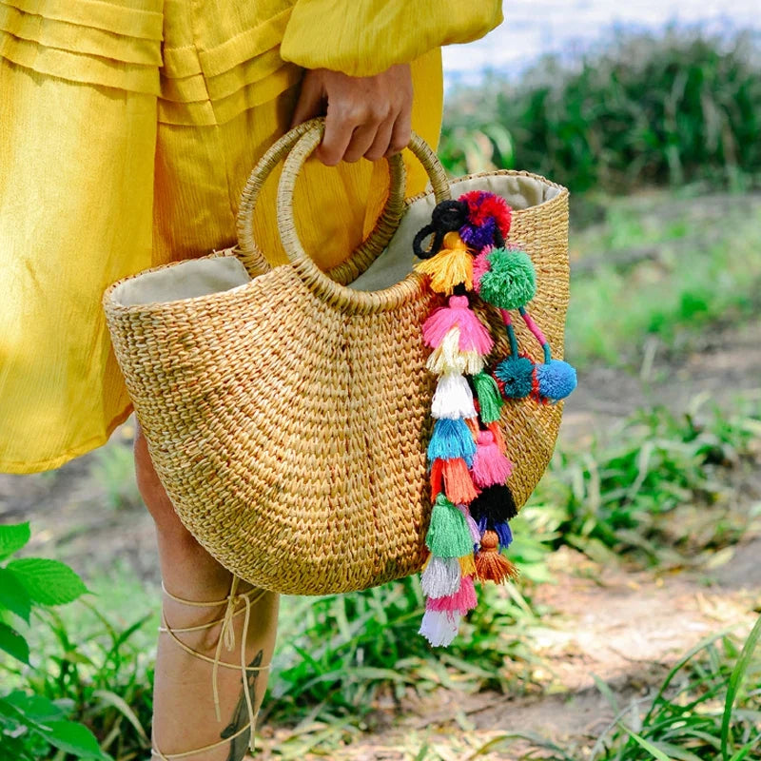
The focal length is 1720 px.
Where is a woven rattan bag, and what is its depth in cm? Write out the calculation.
Position in the image: (321, 382)
Endpoints: (176, 508), (564, 188)
Size in the image = √((564 − 176)² + (508 − 188)²) = 503 px
Actual size ≈ 46.3 cm
Depth = focal length × actual size / size in the image = 1720 × 46.3 / 503 = 158.3 cm
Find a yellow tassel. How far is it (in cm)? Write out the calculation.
Position in the image: (449, 266)
Endpoints: (437, 292), (461, 239)
Size in the image = √((461 − 437)² + (292 − 239)²) = 58 px
Actual size ≈ 5.6 cm
Depth = focal length × actual size / size in the image = 1720 × 5.6 / 58 = 166.1 cm
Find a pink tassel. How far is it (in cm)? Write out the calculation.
Position in the image: (460, 321)
Endpoints: (429, 316), (493, 341)
Size in the image = √((493 − 429)² + (341 − 316)²) = 69 px
Actual size ≈ 6.5 cm
Depth = focal length × actual size / size in the image = 1720 × 6.5 / 69 = 162.0 cm
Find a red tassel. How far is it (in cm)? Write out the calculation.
Position in the image: (493, 561)
Endpoints: (483, 533), (501, 582)
Size in the image = √((501 − 483)² + (582 − 533)²) = 52 px
Actual size ≈ 5.1 cm
Depth = focal length × actual size / size in the image = 1720 × 5.1 / 52 = 168.7 cm
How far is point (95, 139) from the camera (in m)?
1.515
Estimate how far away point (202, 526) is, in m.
1.563
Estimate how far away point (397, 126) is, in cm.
162.0
